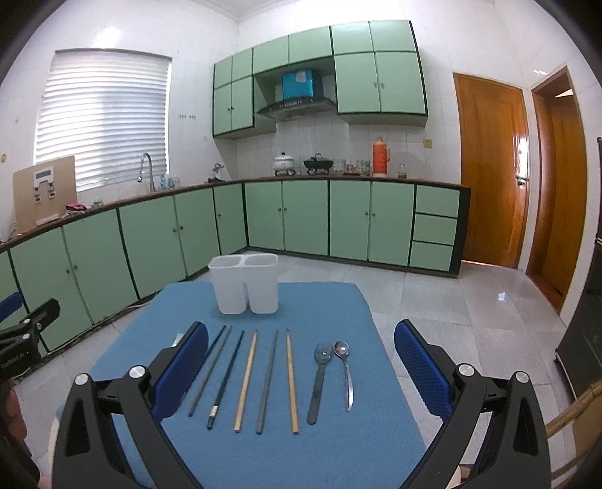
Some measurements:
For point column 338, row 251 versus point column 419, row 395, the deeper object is point column 338, row 251.
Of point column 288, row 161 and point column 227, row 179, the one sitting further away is point column 227, row 179.
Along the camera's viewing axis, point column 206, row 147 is 2.37 m out.
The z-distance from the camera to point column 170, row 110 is 1.78 m.
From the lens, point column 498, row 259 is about 1.87 m away.
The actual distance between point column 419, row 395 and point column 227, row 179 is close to 2.92 m.
